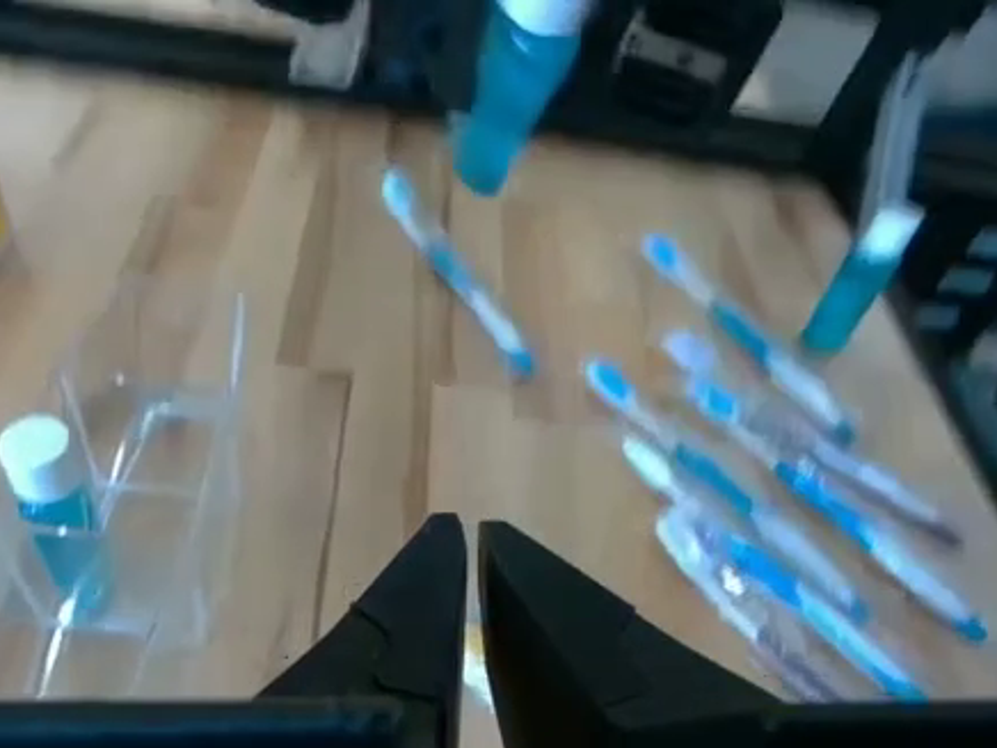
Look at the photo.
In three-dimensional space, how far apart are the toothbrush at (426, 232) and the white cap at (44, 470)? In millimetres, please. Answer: 337 mm
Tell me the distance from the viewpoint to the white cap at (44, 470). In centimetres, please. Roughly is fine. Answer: 24 cm
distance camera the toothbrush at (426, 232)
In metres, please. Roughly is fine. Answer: 0.51 m
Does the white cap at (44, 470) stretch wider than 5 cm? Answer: No
